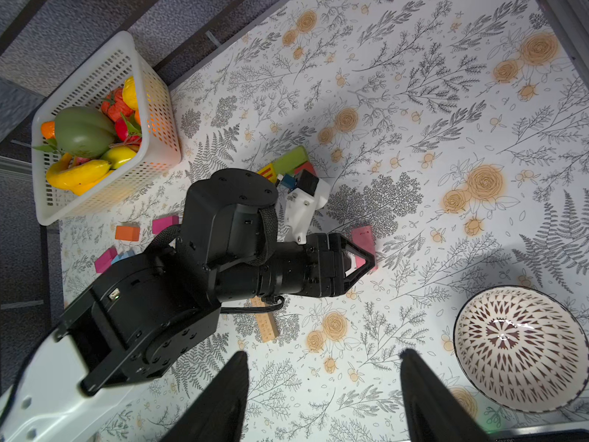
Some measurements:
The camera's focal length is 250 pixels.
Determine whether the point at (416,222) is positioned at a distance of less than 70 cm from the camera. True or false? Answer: true
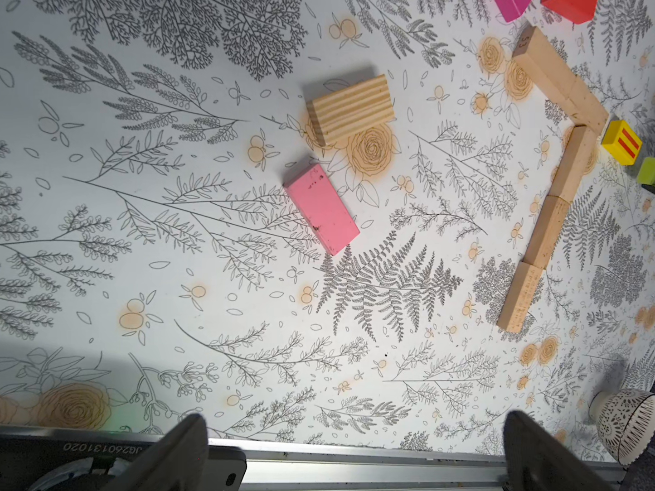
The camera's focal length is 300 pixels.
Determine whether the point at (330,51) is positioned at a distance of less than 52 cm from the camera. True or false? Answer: true
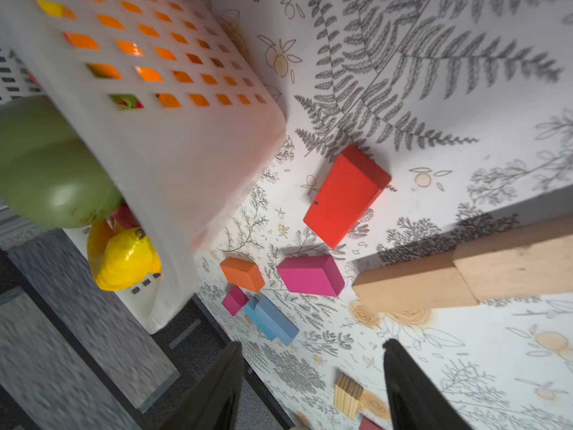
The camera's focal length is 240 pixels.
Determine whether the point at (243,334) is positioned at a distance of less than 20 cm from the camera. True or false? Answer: false
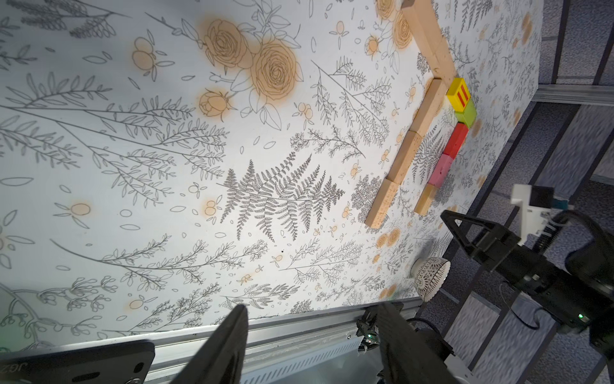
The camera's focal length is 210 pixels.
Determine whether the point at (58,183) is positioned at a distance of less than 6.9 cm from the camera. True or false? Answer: false
